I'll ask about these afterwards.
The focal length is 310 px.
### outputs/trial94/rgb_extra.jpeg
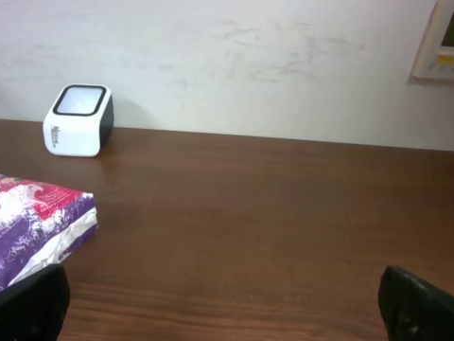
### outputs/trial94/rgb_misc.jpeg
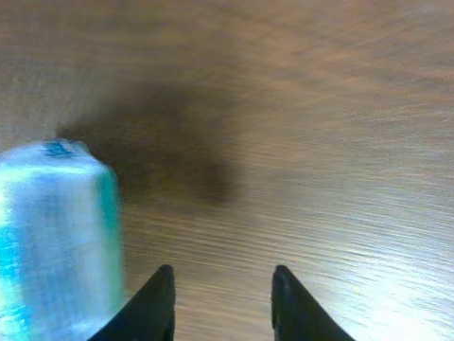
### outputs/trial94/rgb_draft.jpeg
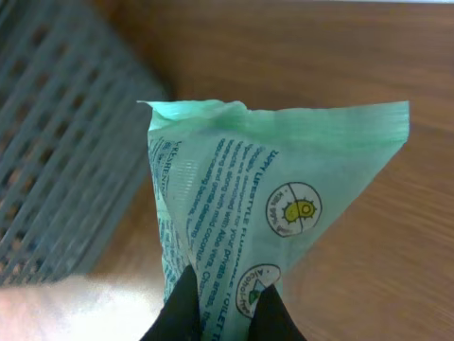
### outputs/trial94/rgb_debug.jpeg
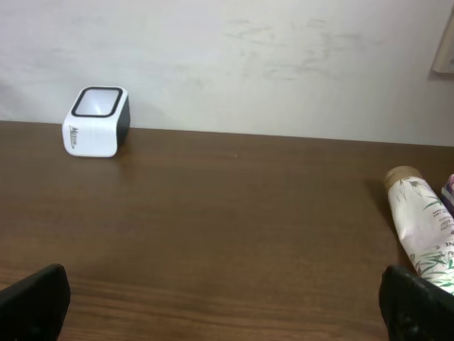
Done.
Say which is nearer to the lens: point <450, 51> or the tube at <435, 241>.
the tube at <435, 241>
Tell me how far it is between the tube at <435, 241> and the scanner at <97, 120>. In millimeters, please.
around 488 millimeters
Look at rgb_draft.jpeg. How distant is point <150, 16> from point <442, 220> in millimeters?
around 628 millimeters
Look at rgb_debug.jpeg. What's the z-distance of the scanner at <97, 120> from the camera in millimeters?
around 496 millimeters
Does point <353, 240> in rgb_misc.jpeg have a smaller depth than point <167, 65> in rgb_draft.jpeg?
yes
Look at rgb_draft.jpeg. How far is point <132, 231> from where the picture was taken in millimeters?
around 468 millimeters
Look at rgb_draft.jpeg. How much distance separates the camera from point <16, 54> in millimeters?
around 293 millimeters
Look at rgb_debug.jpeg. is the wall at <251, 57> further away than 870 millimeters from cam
no
